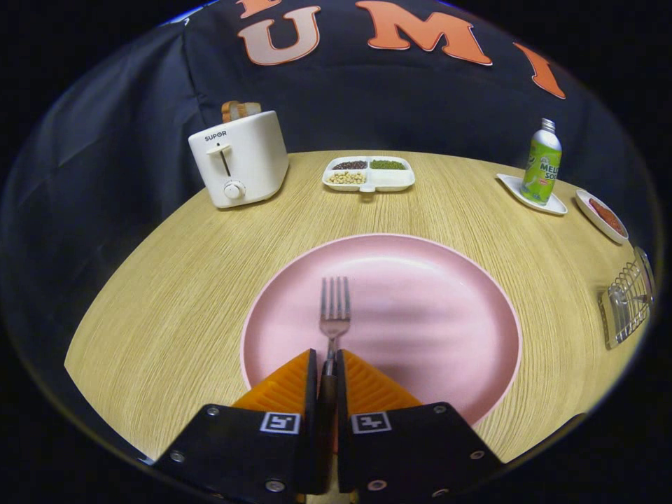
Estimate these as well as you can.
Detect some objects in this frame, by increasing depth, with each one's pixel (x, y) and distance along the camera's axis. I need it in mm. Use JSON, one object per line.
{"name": "pink plate", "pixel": [425, 314], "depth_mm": 171}
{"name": "white toaster", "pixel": [244, 160], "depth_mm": 303}
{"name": "white divided tray", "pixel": [376, 180], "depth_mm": 354}

